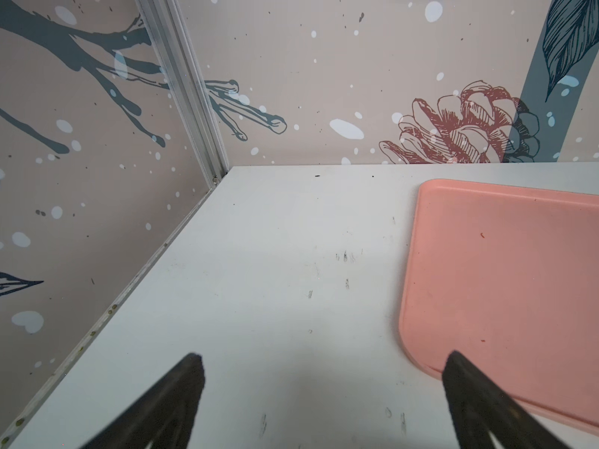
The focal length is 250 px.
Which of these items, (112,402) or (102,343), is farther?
(102,343)

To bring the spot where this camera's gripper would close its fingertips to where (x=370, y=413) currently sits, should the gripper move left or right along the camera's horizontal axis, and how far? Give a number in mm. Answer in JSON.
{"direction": "right", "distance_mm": 43}

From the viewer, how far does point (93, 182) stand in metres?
0.333

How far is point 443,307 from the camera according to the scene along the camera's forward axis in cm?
22.4

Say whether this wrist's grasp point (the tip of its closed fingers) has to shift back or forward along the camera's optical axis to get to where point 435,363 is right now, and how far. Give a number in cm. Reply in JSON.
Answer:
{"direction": "forward", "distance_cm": 9.8}

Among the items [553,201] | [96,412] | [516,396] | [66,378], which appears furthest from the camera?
[553,201]

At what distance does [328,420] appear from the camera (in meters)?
0.182

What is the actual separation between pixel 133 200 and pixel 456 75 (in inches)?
20.54

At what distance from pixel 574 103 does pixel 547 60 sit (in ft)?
0.279

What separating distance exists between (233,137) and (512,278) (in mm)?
490

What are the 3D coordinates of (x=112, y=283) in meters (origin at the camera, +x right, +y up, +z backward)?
(-0.245, -0.072, -0.360)

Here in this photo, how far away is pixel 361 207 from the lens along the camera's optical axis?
0.357 m

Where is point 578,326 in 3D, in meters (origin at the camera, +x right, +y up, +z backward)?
(0.232, -0.080, -0.191)

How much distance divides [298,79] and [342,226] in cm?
25.9

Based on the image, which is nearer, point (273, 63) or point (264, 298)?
point (264, 298)

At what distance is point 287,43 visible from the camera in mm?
403

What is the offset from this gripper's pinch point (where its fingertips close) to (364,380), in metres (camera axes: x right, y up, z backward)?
(0.044, -0.065, -0.101)

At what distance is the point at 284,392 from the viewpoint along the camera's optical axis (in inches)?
7.89

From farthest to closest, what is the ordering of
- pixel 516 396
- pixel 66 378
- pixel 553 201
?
pixel 553 201, pixel 66 378, pixel 516 396

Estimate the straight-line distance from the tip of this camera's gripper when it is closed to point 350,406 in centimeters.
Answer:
12.2

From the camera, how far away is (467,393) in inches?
3.00

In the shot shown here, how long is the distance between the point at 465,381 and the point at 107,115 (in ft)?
1.440

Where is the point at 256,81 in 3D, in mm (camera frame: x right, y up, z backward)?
(-74, 234, -446)

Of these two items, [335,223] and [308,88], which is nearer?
[335,223]

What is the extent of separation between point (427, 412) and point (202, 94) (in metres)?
0.526

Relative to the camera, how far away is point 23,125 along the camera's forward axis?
269mm

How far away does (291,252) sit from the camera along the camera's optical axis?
0.311m
